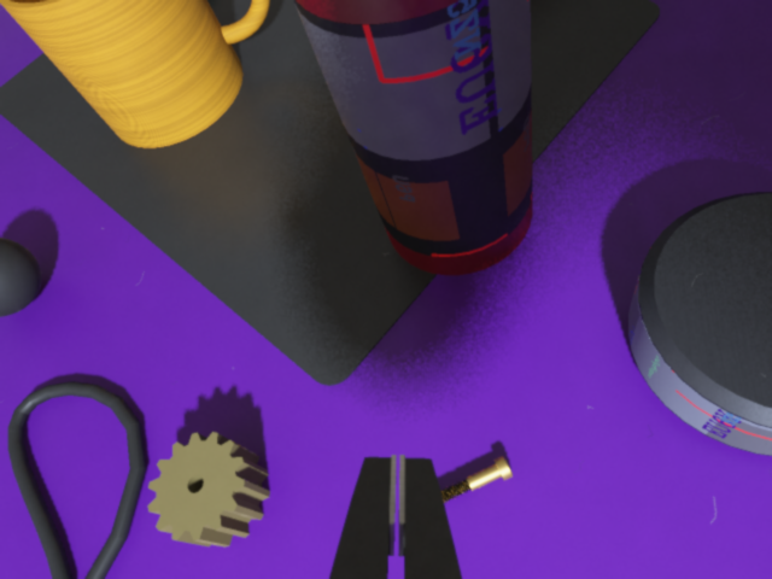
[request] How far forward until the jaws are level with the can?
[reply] approximately 77 millimetres
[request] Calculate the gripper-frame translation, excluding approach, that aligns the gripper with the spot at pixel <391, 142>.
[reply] left: 4 millimetres, then up: 44 millimetres
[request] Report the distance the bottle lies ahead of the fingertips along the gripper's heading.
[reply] approximately 89 millimetres
